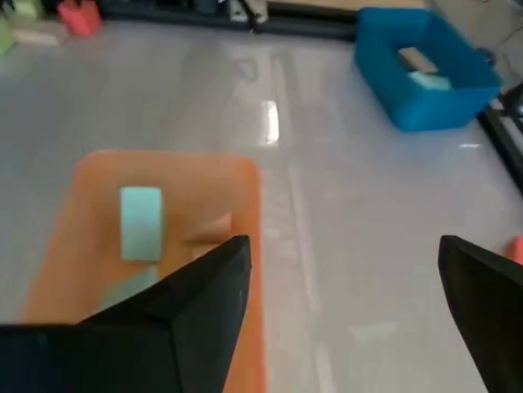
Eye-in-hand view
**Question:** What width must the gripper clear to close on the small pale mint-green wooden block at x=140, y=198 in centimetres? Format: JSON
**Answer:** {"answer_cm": 3.1}

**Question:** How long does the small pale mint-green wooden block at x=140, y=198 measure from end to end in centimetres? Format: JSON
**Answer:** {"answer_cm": 5.9}

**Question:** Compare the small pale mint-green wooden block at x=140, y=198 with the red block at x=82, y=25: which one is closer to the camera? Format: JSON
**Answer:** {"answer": "small pale mint-green wooden block"}

